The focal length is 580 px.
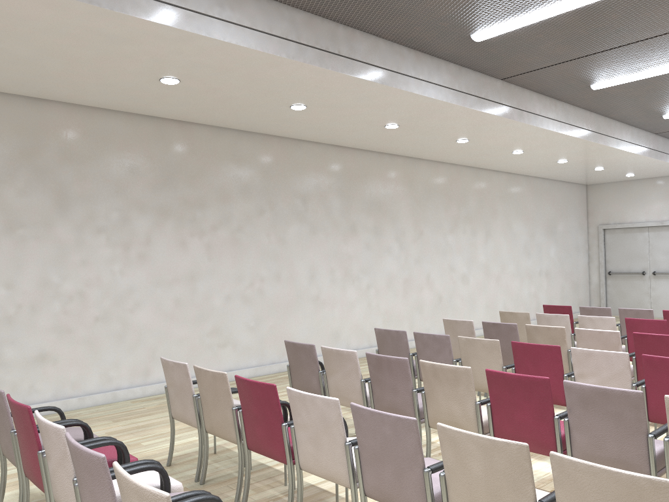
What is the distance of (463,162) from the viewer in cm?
1140

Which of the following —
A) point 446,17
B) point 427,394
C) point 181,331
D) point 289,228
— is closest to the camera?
point 427,394

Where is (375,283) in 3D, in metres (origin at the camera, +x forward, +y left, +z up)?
(10.02, -0.71, -0.55)

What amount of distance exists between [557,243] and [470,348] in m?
10.1

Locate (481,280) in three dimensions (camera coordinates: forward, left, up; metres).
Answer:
(12.16, -3.08, -0.60)

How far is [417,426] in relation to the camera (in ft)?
8.83

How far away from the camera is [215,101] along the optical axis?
672 cm

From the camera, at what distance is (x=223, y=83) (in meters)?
6.06

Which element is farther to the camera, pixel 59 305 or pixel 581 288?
pixel 581 288

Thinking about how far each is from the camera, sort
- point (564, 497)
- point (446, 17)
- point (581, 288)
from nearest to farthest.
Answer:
point (564, 497)
point (446, 17)
point (581, 288)

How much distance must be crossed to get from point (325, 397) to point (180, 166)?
5230 millimetres

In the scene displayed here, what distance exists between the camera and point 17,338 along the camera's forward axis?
626cm

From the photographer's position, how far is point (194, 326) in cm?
768

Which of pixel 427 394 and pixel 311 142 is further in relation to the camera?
pixel 311 142

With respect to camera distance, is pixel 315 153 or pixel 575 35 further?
pixel 315 153

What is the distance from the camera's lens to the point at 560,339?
6.04 m

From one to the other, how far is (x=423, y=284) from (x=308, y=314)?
2.85 m

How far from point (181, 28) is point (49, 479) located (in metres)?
3.38

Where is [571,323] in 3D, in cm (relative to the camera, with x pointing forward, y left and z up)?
(849, -348, -105)

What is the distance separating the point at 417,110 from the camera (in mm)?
7308

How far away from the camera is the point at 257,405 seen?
3648 mm

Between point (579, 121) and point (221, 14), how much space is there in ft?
21.6

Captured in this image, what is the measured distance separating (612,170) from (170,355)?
10.5 m
